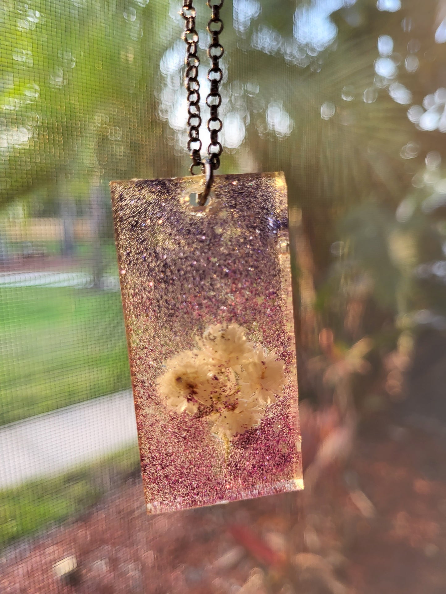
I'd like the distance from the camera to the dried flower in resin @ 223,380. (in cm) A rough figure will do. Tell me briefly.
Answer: Close to 6 centimeters.
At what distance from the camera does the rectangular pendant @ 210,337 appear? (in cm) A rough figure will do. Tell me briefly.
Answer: Roughly 6 centimeters from the viewpoint.
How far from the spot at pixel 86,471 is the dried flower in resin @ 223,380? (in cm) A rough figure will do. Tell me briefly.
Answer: The distance is about 4 centimeters.
